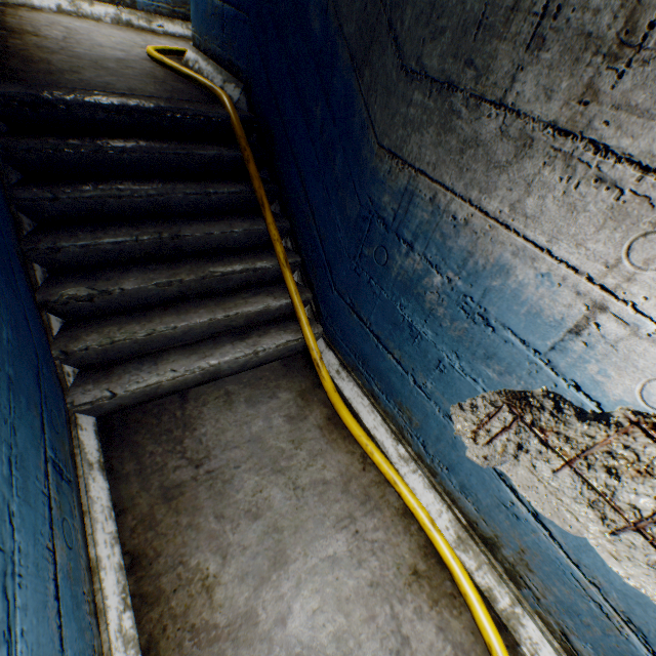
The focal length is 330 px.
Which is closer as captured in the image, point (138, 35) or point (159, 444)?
point (159, 444)

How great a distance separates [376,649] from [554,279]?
1.82m

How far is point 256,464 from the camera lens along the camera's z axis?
201 cm

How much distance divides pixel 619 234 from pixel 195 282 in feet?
7.29

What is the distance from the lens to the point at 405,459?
7.00 feet

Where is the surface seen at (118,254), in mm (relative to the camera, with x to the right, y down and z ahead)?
(-1356, -474, 2121)

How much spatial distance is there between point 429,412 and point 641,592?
102cm

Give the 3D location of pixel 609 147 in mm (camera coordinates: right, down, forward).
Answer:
(852, -548, 993)

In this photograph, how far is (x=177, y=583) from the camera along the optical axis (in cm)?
155

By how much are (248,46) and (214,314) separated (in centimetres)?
213

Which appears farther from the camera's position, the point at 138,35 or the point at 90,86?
the point at 138,35

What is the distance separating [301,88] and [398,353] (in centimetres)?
183

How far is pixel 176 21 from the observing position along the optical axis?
4664 mm

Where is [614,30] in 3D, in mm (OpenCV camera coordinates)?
(802, -833, 918)

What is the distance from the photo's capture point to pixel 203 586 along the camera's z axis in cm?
156

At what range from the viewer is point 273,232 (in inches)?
101

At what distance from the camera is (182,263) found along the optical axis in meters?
2.31

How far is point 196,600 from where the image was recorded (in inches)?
59.9

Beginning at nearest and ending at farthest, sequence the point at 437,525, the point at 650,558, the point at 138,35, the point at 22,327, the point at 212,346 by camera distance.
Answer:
the point at 650,558 → the point at 22,327 → the point at 437,525 → the point at 212,346 → the point at 138,35

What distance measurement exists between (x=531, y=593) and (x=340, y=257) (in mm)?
2116

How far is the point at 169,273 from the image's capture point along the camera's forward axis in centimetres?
221

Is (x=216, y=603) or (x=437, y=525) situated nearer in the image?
(x=216, y=603)

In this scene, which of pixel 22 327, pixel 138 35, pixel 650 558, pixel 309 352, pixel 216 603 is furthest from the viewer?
pixel 138 35
